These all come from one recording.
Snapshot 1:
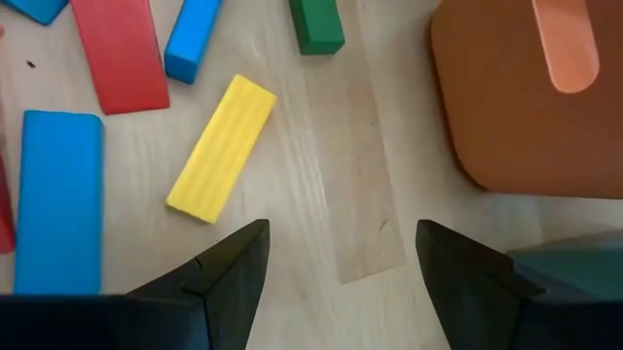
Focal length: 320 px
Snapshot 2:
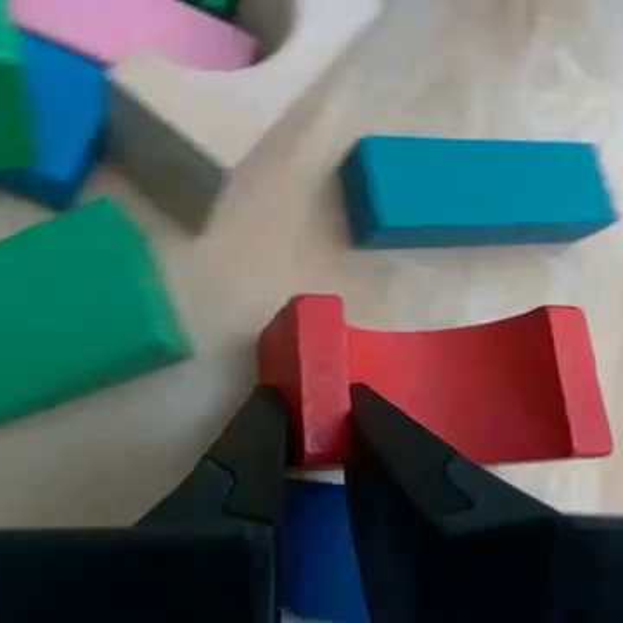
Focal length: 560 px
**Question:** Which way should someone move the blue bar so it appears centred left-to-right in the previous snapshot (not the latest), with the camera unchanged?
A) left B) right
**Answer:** B

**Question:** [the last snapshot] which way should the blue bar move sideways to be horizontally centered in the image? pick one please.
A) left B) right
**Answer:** A

